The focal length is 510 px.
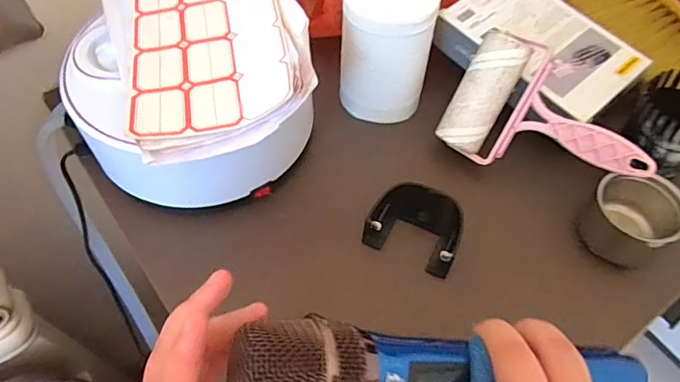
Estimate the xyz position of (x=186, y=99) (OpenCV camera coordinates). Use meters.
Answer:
(-0.112, -0.067, 0.366)

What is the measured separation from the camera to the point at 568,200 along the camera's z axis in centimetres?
43.0

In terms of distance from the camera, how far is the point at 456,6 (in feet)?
1.616

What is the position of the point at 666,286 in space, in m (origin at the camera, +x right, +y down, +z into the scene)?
(0.258, 0.076, 0.406)

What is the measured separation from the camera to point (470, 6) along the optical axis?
494 mm

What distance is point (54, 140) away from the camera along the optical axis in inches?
19.33

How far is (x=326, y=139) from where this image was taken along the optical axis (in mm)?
474

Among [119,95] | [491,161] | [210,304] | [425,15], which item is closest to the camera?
[210,304]

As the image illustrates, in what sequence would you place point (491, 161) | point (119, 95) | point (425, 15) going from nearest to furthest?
point (119, 95), point (425, 15), point (491, 161)

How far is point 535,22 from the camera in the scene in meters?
0.493

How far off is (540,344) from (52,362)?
58.6 cm

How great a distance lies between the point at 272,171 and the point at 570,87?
27.3 centimetres

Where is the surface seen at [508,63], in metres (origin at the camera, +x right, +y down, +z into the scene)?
(0.139, -0.105, 0.424)

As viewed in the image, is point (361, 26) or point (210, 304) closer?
point (210, 304)

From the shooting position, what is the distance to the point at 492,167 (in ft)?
1.485

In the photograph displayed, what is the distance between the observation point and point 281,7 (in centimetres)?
41.5

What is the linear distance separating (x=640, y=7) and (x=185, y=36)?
17.36 inches

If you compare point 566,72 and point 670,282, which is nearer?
point 670,282

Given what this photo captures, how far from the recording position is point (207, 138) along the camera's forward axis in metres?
0.346

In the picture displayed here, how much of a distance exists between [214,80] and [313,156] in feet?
0.400

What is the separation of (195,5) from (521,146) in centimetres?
30.6

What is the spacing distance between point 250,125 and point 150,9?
16.7cm
